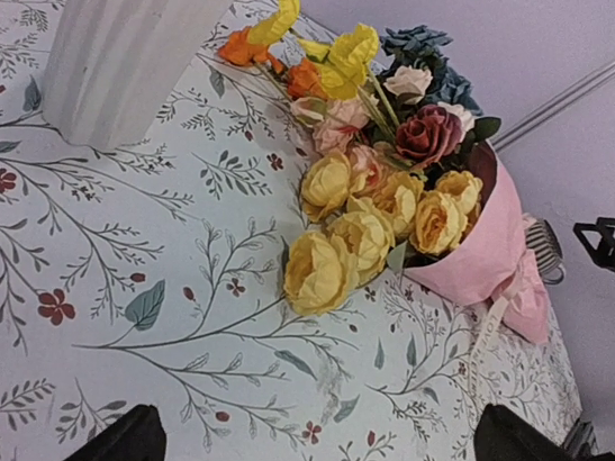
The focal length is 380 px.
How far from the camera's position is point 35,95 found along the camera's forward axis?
0.192m

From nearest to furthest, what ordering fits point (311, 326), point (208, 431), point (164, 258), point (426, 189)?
1. point (208, 431)
2. point (164, 258)
3. point (311, 326)
4. point (426, 189)

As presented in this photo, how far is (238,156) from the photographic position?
289mm

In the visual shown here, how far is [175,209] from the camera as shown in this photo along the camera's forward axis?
230 mm

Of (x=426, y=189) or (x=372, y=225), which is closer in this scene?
(x=372, y=225)

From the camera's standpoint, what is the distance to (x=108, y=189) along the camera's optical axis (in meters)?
0.204

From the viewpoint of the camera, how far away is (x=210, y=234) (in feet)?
0.786

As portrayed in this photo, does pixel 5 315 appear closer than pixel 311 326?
Yes

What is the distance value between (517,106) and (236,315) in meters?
0.870

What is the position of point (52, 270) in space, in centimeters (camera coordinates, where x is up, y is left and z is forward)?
(-1.9, 12.8, 16.3)

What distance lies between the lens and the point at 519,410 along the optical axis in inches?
15.98

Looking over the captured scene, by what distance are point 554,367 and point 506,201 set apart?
17.44 inches

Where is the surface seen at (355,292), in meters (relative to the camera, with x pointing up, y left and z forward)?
(-0.050, -0.039, 0.304)

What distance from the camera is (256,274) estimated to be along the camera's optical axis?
249 mm

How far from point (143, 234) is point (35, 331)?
84 mm

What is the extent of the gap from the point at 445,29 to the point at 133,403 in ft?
2.244

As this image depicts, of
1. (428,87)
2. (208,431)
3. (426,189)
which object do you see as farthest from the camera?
(428,87)

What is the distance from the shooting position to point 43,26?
0.701 ft

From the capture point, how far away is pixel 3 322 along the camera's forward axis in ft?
0.444

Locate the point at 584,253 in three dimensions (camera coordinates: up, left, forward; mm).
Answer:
(-51, -636, 724)

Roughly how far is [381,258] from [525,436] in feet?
0.676

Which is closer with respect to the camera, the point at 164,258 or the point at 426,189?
the point at 164,258
